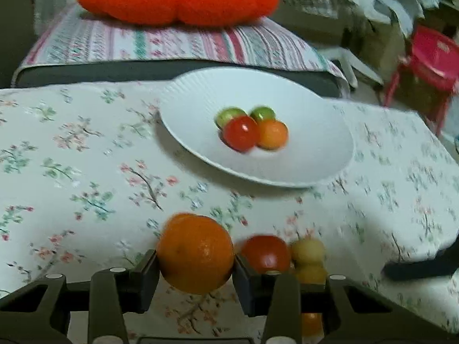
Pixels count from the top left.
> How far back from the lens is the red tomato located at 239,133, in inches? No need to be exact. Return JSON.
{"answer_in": 11}
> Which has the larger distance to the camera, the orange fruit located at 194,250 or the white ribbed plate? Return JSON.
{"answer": "white ribbed plate"}
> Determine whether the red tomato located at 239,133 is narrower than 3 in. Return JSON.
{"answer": true}
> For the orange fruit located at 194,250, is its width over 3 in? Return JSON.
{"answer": false}
